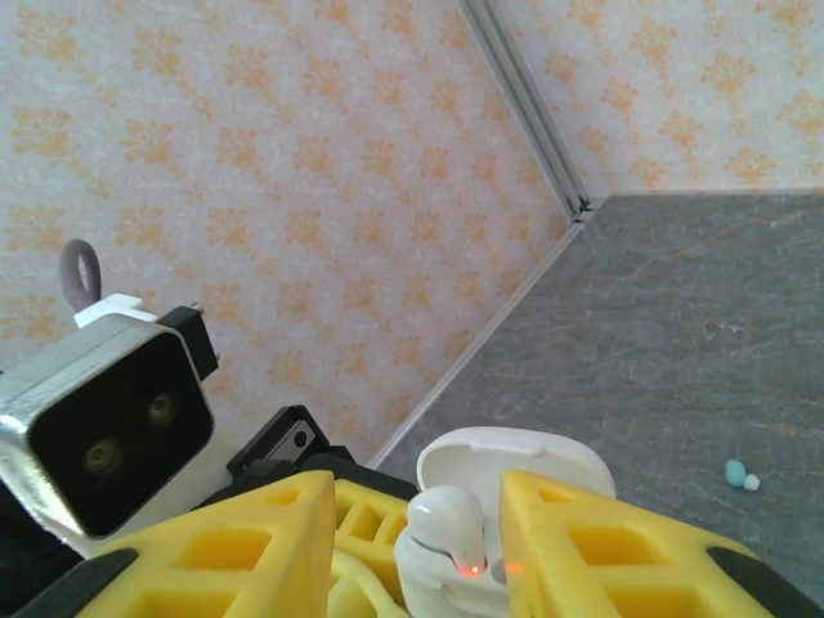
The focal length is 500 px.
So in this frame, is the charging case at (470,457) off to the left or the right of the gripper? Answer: right
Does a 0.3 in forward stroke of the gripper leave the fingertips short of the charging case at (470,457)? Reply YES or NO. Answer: YES.
